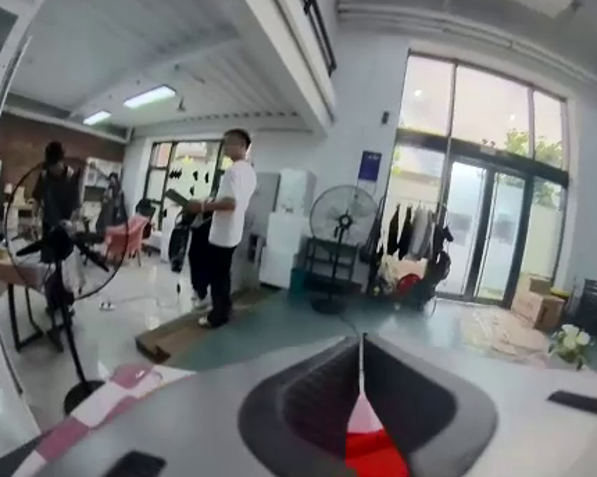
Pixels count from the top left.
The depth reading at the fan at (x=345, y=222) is 2.29 meters.
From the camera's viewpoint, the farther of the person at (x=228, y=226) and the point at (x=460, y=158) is the point at (x=460, y=158).
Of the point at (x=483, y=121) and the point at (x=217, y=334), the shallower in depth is the point at (x=217, y=334).
